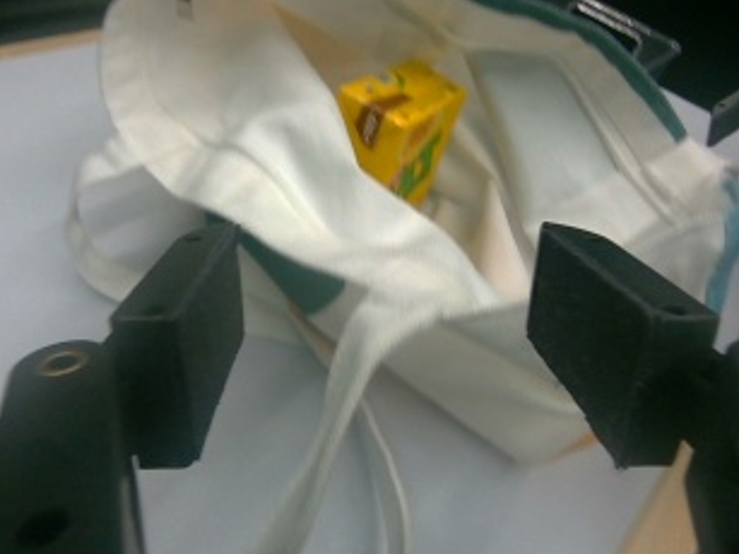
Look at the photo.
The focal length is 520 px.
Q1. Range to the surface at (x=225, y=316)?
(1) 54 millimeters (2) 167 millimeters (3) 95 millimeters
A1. 3

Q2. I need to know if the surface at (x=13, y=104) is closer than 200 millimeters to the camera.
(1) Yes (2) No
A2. 2

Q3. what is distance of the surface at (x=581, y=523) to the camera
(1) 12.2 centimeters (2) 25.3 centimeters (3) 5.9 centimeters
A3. 2

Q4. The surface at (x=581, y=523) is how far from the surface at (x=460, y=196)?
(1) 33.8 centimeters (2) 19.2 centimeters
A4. 2

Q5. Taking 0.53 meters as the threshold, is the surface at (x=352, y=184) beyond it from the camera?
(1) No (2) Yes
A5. 1

